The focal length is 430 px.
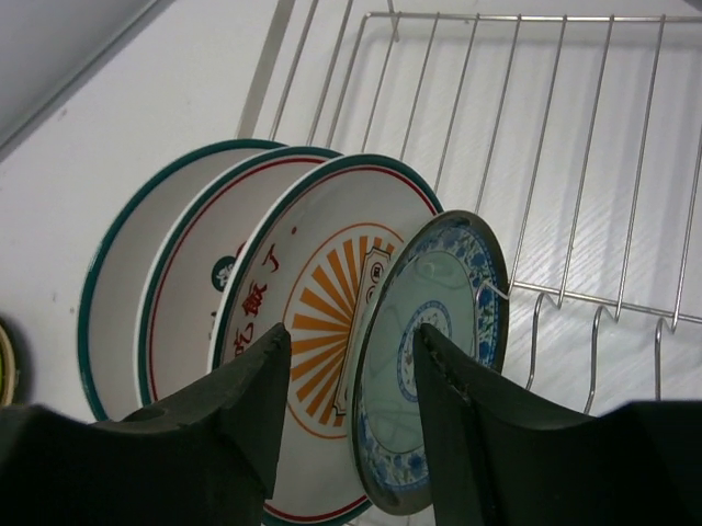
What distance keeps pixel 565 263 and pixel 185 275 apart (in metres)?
0.23

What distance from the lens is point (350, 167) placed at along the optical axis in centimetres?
18.3

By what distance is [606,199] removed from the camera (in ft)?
0.92

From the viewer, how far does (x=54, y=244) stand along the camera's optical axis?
0.41 meters

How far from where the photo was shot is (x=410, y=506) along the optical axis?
0.637ft

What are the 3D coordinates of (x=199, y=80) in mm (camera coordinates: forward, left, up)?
(403, 148, 175)

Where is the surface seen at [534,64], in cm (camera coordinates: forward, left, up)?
(31.4, -13.1, 14.9)

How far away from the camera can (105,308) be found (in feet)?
0.55

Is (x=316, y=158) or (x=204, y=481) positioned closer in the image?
(x=204, y=481)

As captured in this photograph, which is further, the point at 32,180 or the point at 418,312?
the point at 32,180

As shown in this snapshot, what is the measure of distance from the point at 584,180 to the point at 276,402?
25.9 centimetres

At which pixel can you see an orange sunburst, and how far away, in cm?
(318,297), 19.3 cm

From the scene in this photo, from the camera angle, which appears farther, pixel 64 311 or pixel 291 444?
pixel 64 311

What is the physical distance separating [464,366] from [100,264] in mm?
140

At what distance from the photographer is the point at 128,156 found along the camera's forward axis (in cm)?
40.6

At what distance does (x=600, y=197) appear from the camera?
0.28 m

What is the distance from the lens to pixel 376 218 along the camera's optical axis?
21.5 centimetres

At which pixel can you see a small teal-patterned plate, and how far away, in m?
[450,297], 0.231 m

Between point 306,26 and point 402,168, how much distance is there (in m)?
0.24
